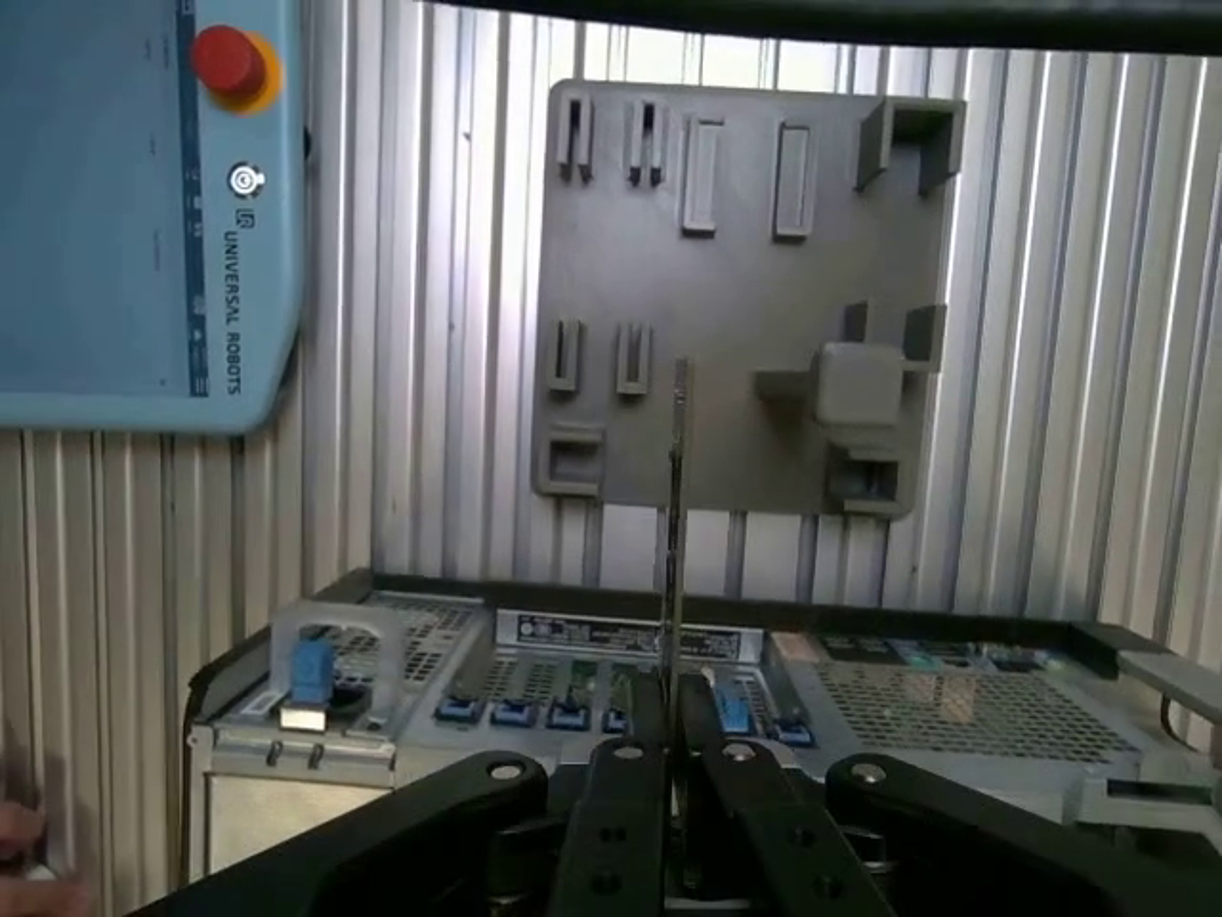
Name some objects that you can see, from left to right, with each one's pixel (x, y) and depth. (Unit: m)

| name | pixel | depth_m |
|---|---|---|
| metal server chassis | [768, 778] | 0.101 |
| gray plastic tray | [789, 247] | 0.389 |

